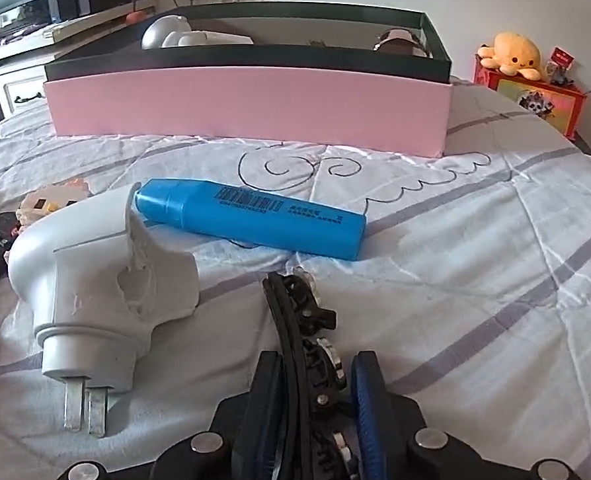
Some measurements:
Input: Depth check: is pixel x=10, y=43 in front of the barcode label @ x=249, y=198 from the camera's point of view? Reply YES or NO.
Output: NO
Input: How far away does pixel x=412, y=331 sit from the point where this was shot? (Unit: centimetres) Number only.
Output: 12.7
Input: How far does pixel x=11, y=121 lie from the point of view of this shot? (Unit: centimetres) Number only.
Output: 31.0
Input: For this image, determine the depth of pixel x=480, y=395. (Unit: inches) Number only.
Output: 4.2
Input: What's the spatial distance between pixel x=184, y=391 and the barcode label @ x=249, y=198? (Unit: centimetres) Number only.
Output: 8.5
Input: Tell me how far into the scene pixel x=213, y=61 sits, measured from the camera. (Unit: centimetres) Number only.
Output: 22.1
